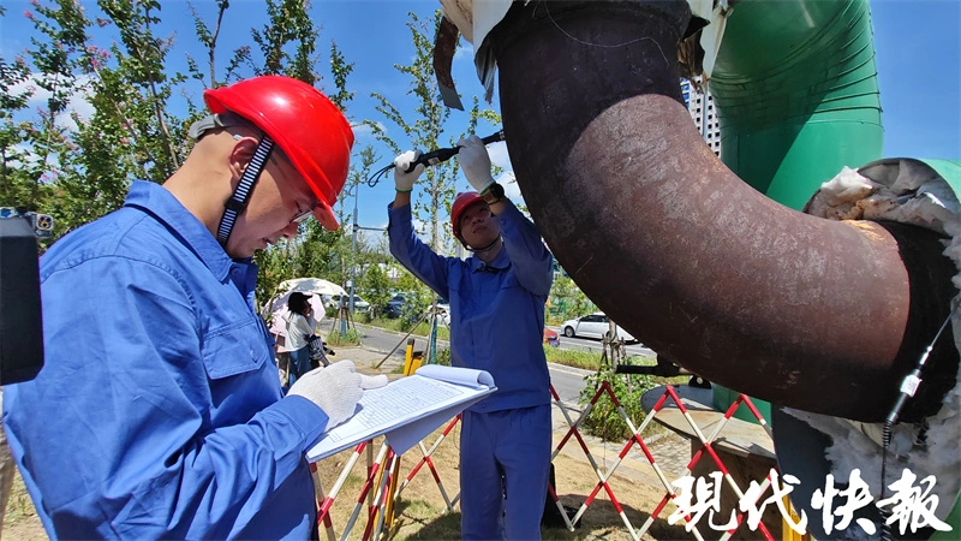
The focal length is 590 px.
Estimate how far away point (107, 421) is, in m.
0.607
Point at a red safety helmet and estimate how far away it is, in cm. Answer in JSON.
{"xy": [296, 131], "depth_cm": 83.5}
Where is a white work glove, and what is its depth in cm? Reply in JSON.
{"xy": [335, 390], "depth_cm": 91.3}
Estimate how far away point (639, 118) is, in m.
0.670
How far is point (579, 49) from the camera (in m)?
0.685
